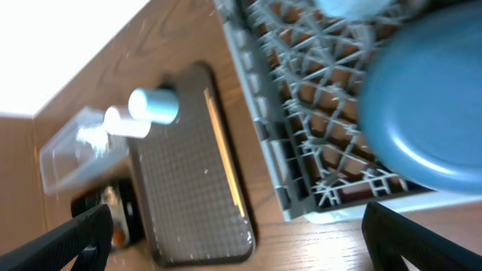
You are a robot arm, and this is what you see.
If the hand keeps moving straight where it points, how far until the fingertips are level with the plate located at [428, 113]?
6.0 in

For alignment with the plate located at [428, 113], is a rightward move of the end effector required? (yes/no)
yes

